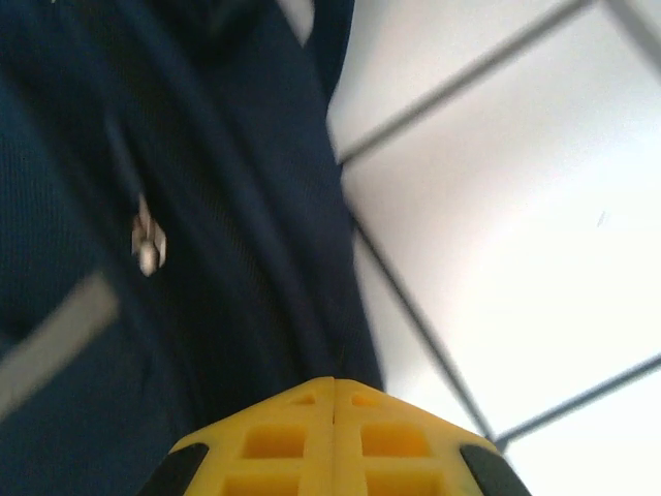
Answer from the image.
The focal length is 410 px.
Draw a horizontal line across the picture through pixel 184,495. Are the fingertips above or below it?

Above

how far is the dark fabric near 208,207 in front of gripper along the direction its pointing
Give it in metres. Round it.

0.03 m

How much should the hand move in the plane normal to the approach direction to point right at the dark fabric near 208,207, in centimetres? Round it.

Left: 3 cm and up: 4 cm

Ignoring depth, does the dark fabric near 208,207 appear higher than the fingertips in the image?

Yes

